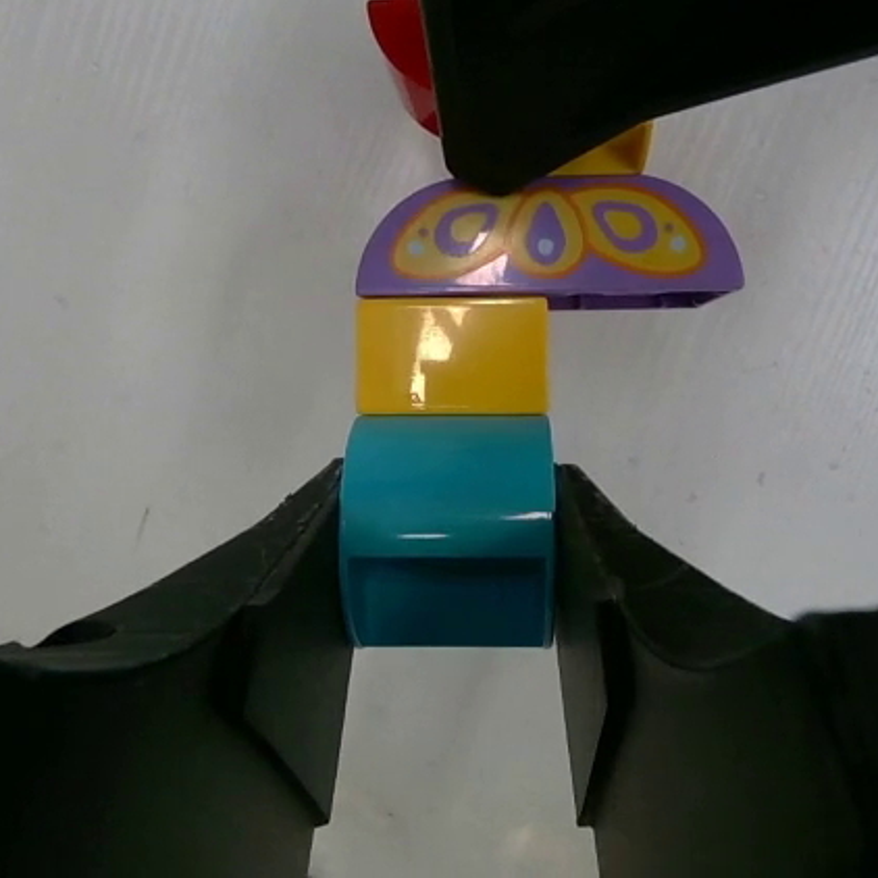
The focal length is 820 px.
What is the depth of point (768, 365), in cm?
22.7
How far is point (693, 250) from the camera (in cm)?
12.9
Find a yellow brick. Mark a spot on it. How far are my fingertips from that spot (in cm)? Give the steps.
Where the fingertips would meet: pixel (452, 479), depth ≈ 14.9 cm
Yellow brick: pixel (433, 356), depth ≈ 13.4 cm
Ahead = object depth - fingertip depth = 13.4 - 14.9 = -1.5 cm
Right of the fingertips ≈ -0.2 cm
Down from the fingertips ≈ -2.2 cm
Straight-line distance = √(ahead² + right² + down²) = √((-1.5)² + (-0.2)² + (-2.2)²) = 2.7 cm
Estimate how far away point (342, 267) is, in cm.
22.6
